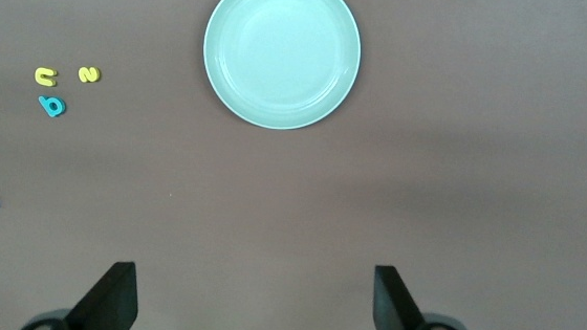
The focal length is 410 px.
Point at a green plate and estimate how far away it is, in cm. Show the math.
Position in the image: (283, 50)
Edges: (203, 50), (361, 50)
Span in the image = 361 - 203 = 158 px
True span ≈ 20.0 cm
Depth = focal length · true span / span in the image = 410 · 20.0 / 158 = 51.9 cm
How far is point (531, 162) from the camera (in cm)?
57.2
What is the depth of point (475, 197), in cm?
58.5
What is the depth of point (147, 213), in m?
0.60
